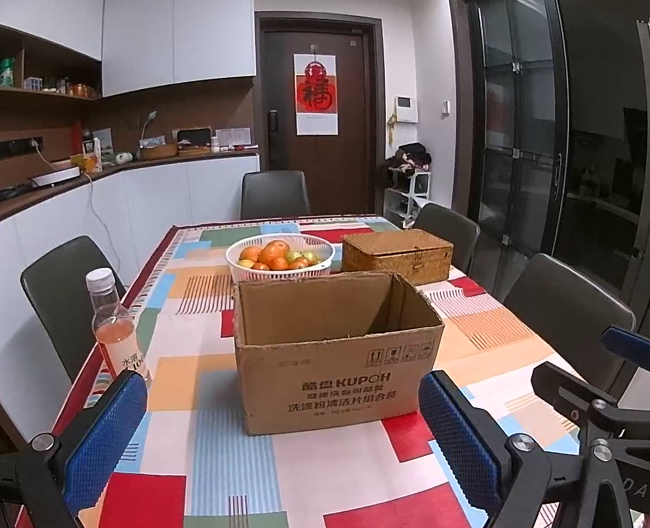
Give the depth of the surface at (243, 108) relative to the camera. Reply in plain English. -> It's 211.6 cm away.
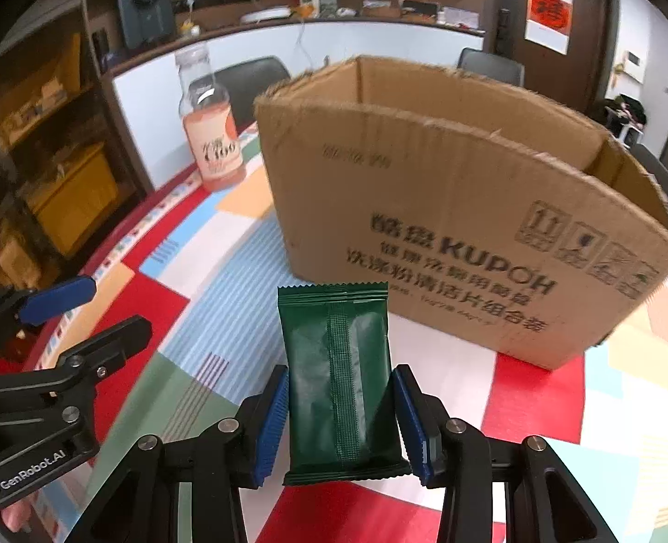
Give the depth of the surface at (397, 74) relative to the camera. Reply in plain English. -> It's 19.5 cm away.
